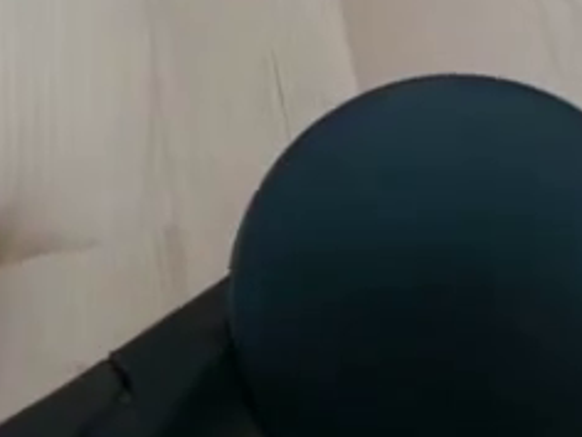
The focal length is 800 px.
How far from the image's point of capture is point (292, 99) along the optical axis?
190 mm

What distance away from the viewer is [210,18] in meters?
0.197

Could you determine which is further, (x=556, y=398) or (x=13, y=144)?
(x=13, y=144)

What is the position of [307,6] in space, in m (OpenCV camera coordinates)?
(0.004, -0.052, 0.194)

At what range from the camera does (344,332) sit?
0.080m

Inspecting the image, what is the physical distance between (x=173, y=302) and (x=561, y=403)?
121 millimetres

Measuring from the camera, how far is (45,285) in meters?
0.192

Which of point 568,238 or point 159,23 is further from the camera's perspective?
point 159,23

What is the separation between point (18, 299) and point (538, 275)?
0.470 ft

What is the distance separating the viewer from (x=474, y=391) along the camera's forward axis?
78 mm

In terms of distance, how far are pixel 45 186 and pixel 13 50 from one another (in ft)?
0.119

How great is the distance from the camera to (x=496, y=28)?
18.5cm

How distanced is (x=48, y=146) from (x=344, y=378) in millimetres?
138

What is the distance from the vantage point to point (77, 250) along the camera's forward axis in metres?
0.192

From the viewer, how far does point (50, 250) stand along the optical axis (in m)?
0.193

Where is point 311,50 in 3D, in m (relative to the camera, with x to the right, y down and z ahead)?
(0.005, -0.040, 0.192)

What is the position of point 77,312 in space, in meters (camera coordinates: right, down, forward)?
(-0.048, 0.021, 0.190)

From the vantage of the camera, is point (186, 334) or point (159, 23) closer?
point (186, 334)

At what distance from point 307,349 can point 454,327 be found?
15mm

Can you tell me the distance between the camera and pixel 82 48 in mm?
201

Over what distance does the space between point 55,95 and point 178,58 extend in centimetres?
3.1
